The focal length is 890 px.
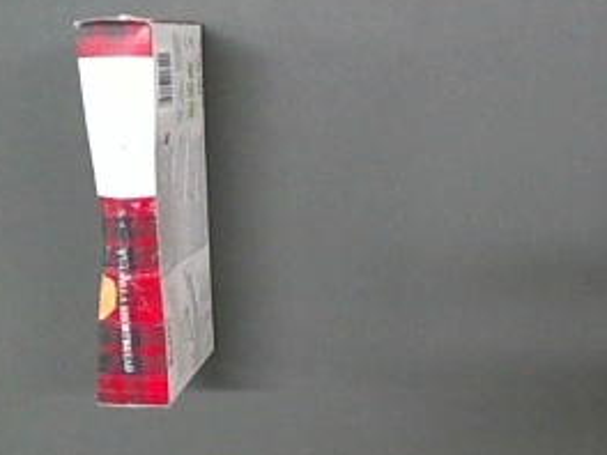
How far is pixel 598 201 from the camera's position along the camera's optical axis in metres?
0.532

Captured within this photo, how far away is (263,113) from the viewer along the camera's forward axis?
551 millimetres

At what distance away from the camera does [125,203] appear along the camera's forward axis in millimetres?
474

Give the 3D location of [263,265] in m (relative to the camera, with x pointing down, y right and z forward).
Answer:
(0.024, -0.024, 0.571)

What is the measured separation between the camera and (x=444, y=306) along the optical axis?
22.02 inches

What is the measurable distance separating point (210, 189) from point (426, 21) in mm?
168

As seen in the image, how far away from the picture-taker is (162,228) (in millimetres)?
485

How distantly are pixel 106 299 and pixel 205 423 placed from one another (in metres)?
0.139

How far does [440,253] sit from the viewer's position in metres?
0.553

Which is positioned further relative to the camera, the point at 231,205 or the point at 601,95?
the point at 231,205

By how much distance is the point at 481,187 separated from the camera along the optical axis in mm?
541

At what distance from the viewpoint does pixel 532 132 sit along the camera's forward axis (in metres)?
0.530

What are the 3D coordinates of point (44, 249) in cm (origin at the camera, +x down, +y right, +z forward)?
(1.3, -15.9, 58.4)

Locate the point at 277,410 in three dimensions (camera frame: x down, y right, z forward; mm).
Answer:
(119, -16, 589)

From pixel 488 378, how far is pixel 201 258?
196mm

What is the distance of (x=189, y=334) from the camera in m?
0.525

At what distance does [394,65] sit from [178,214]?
155 mm

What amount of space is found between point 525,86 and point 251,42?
0.166 metres

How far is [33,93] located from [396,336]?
26.7cm

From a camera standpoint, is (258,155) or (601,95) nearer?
(601,95)
